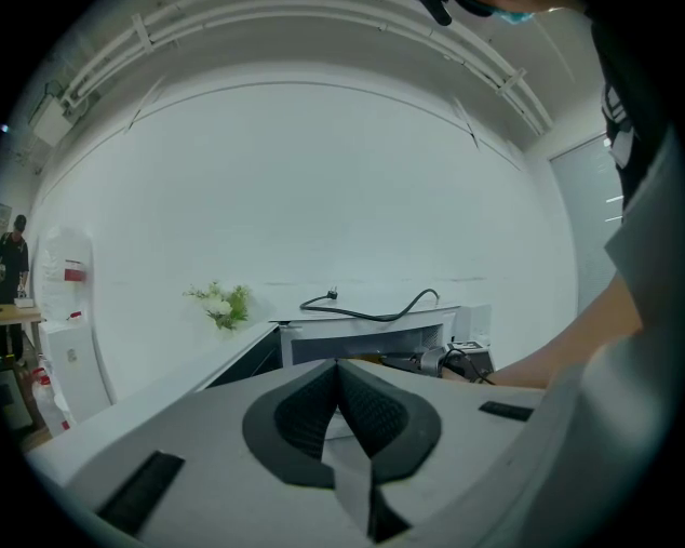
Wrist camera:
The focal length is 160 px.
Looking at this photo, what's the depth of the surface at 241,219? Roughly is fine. 54 cm, roughly.
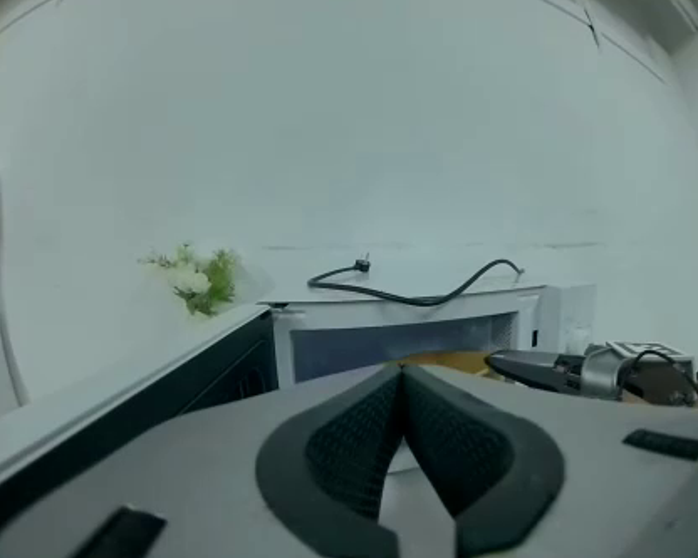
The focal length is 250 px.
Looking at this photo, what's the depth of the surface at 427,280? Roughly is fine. 60 cm, roughly.
